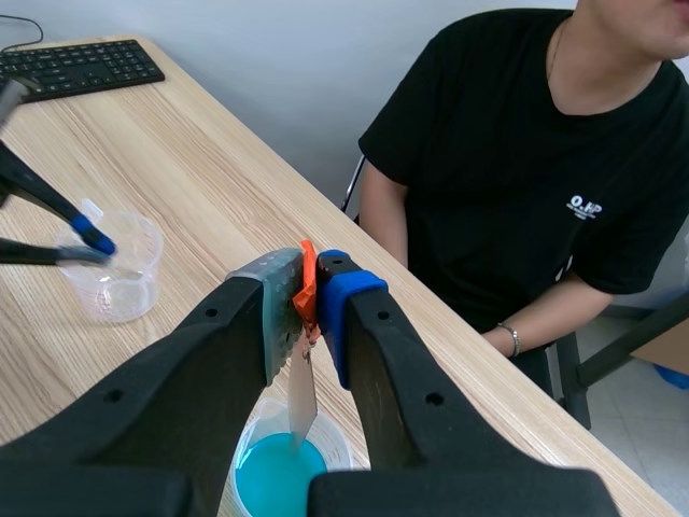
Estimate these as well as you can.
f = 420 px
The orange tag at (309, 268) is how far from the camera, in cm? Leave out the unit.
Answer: 12.4
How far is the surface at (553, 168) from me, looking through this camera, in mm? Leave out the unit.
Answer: 598
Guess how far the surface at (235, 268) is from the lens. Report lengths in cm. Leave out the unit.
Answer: 52.1
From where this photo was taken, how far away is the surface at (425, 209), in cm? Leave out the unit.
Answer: 71.0
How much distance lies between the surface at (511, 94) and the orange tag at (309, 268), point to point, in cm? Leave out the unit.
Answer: 56.6
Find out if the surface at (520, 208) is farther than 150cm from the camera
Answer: no
